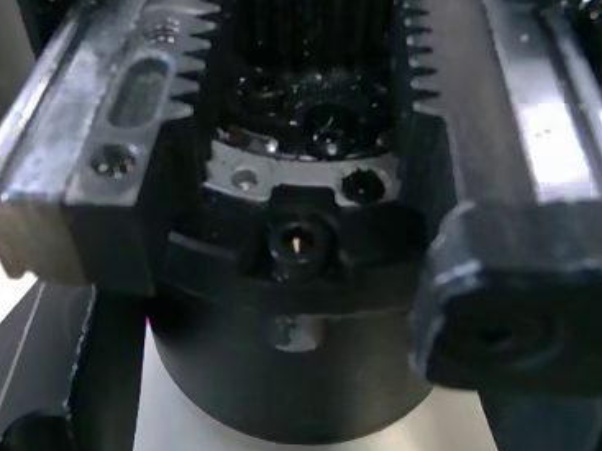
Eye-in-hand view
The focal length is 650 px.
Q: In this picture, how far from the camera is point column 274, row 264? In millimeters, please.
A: Roughly 59mm.
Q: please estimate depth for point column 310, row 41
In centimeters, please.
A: Maybe 6.7cm.
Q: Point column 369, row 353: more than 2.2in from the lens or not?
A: Yes.
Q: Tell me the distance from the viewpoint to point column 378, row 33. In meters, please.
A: Somewhere near 0.067m.
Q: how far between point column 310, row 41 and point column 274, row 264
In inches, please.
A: Roughly 1.0in in a straight line.
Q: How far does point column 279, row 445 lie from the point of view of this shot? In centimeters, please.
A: Somewhere near 9.7cm.
